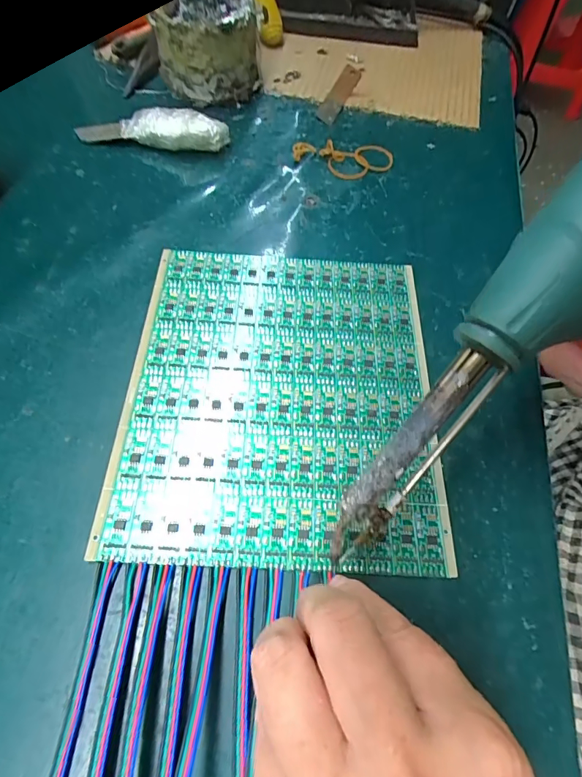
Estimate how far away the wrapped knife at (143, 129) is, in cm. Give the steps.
Opposite edges: (74, 129), (230, 136)
True size across the view ≈ 11.9 cm
Size in the image = √((230 - 74)² + (136 - 129)²) = 156 px
Focal length ≈ 440 px
Distance from the camera = focal length · true size / size in the image = 440 · 11.9 / 156 = 33.6 cm
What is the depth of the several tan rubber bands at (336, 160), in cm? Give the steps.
Opposite edges: (292, 154), (392, 166)
True size across the view ≈ 8.0 cm
Size in the image = √((392 - 292)² + (166 - 154)²) = 101 px
Distance from the camera = focal length · true size / size in the image = 440 · 8.0 / 101 = 34.9 cm
